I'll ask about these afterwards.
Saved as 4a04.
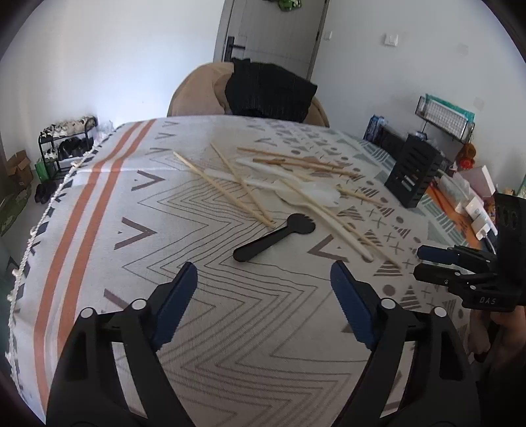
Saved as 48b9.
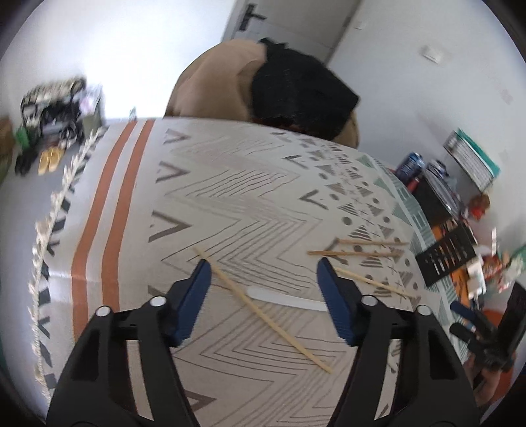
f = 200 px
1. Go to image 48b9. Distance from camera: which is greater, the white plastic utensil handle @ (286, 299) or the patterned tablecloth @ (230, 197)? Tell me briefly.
It would be the patterned tablecloth.
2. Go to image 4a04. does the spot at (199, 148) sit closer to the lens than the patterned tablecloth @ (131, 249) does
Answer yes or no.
no
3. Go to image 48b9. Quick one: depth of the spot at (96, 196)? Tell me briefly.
Depth: 173 millimetres.
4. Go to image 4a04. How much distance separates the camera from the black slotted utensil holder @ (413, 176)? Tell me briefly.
It's roughly 291 millimetres from the lens.
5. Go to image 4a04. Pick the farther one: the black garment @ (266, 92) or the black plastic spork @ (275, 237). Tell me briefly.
It's the black garment.
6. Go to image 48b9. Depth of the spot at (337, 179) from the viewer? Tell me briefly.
Maybe 357 millimetres.
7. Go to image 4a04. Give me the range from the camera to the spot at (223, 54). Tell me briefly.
Close to 1221 millimetres.
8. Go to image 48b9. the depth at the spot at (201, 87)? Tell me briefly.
It's roughly 341 millimetres from the lens.
